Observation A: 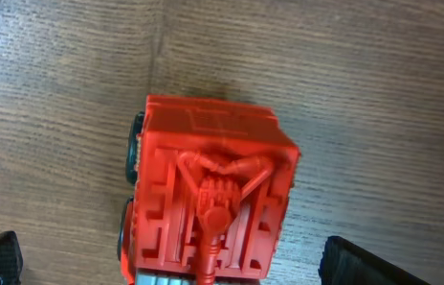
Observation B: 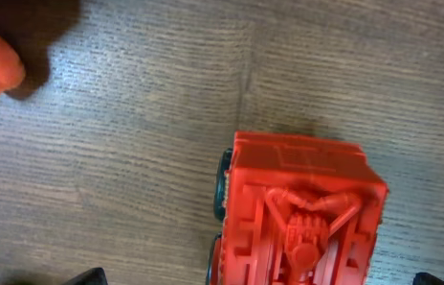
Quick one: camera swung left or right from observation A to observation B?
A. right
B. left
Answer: B
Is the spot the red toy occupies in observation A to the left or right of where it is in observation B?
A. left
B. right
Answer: A
